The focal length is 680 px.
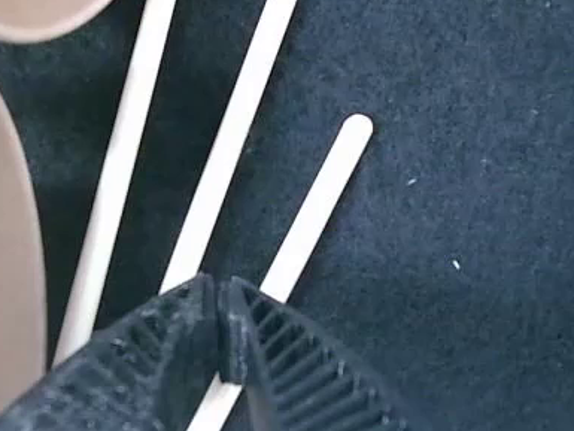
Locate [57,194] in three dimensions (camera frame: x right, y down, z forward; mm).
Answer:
(-48, -4, 141)

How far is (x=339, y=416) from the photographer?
0.311 feet

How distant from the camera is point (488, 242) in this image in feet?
0.466

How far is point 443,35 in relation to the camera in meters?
0.139

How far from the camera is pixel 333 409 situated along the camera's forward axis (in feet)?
0.315

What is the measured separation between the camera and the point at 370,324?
0.142 metres

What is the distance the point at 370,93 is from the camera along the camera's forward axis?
0.139 meters

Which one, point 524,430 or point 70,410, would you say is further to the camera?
point 524,430

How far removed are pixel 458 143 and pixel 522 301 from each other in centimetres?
3.5

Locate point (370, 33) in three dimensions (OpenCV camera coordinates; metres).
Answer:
(0.017, -0.038, 0.140)

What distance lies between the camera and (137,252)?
5.55 inches

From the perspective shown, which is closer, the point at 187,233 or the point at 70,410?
the point at 70,410

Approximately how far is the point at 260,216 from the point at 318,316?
2.4 centimetres

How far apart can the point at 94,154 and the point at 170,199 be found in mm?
19

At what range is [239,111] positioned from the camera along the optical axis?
0.140m

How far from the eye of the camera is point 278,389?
0.326 feet

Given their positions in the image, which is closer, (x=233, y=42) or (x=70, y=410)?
(x=70, y=410)

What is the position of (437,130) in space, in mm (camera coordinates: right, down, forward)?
(31, -18, 141)

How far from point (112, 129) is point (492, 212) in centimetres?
8.1

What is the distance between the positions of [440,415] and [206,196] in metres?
0.067
